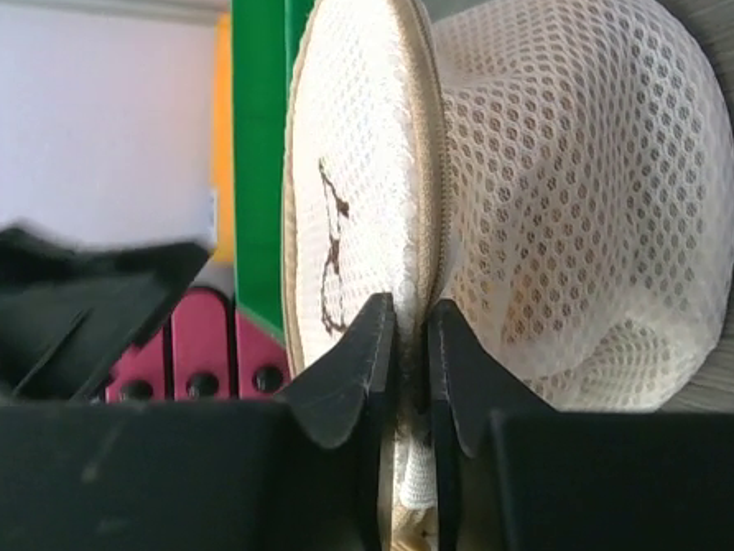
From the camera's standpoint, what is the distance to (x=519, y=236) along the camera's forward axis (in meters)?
0.149

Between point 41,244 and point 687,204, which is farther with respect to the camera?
point 41,244

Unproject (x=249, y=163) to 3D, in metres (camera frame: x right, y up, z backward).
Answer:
(-0.108, 0.104, -0.604)

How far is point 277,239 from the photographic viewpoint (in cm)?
61.2

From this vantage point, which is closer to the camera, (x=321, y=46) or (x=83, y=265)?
(x=321, y=46)

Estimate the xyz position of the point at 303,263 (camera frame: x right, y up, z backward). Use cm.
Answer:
(-2.1, 0.4, -21.9)

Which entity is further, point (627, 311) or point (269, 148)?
point (269, 148)

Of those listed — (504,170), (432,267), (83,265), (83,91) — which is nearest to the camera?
(432,267)

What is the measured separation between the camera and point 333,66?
16.9 cm

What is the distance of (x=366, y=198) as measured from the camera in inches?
6.10

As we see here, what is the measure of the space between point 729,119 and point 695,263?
43mm

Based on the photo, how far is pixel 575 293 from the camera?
156mm

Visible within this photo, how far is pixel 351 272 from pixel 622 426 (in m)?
0.139

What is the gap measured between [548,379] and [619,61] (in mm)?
85

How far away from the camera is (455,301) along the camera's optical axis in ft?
0.469

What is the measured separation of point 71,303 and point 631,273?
0.800 ft

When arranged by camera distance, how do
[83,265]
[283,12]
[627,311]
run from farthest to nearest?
[283,12] > [83,265] > [627,311]

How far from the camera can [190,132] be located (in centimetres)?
85.4

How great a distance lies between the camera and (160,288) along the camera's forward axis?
0.990 ft

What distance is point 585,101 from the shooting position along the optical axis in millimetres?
152

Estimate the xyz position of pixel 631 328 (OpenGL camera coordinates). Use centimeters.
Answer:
(7.2, -1.4, -17.1)

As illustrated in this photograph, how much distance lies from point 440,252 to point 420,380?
2.6cm

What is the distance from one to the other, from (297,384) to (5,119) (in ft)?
2.712
